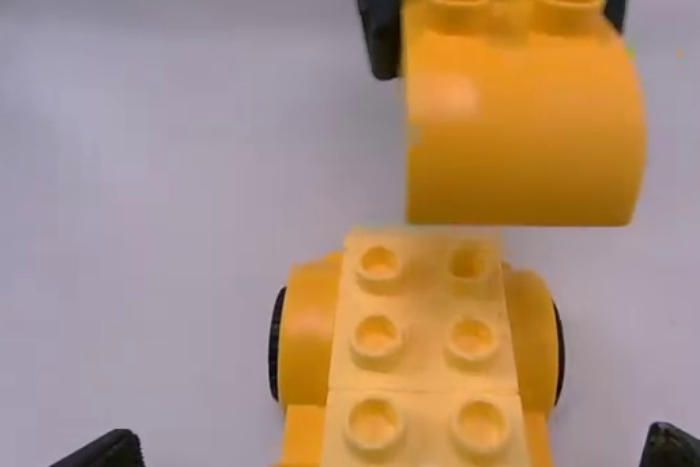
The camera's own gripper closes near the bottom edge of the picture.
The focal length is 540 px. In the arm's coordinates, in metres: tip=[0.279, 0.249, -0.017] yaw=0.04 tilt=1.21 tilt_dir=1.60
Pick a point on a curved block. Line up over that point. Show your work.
Curved block: at (523, 132)
Going straight down, the gripper lands at: (391, 456)
Gap right in the picture ≈ 0.015 m
Gap up in the picture ≈ 0.018 m
Picture right, in the arm's axes = (cos(yaw), sin(yaw)) = (cos(0.04), sin(0.04)) = (0.999, 0.040)
Picture up, in the arm's axes = (-sin(yaw), cos(yaw)) = (-0.040, 0.999)
Move = gap right × picture right + gap up × picture up = 0.015 × (0.999, 0.040) + 0.018 × (-0.040, 0.999) = (0.014, 0.019) m
Goal = tip + move = (0.279, 0.249) + (0.014, 0.019) = (0.293, 0.268) m
Distance to move = √(0.014² + 0.019²) = 0.024 m
Lined up before the move (within 0.02 m)? 0.024 ≥ 0.02, so no
